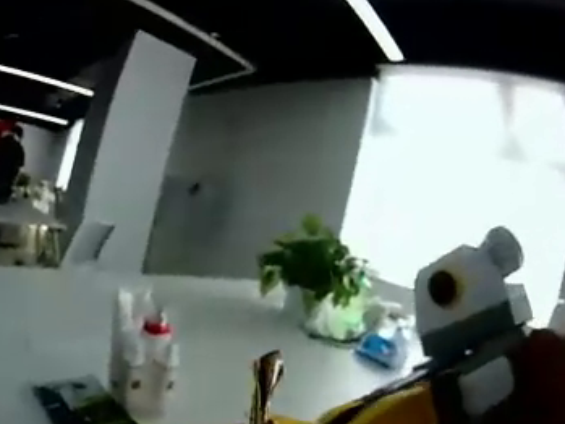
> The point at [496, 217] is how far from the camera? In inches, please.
~83.7 in
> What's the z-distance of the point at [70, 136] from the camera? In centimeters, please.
~527.1 cm
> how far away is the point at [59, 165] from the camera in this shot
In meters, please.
~5.168 m
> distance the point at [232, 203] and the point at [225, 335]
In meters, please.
~2.610 m
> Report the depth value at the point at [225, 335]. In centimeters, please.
~84.2 cm
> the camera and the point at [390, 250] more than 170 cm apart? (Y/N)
Y
